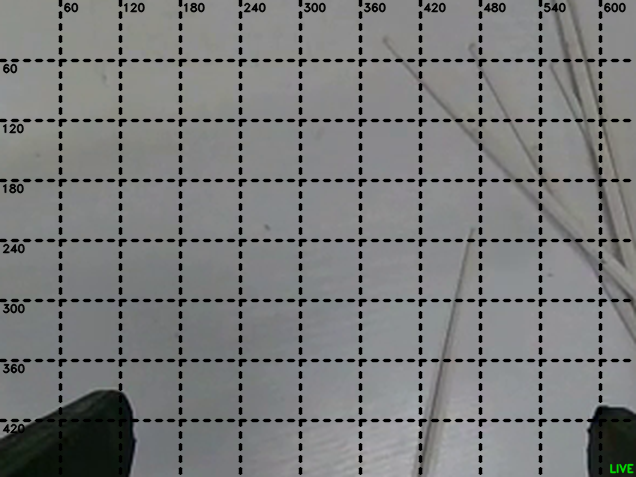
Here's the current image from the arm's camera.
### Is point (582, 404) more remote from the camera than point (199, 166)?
Yes.

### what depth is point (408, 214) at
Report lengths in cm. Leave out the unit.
34.2

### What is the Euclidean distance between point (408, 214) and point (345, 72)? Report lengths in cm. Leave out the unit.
6.0

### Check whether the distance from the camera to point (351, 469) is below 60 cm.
Yes.

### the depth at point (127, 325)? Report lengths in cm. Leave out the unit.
29.6

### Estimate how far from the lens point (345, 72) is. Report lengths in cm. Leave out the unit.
32.8

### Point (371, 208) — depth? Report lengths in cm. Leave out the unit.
33.4

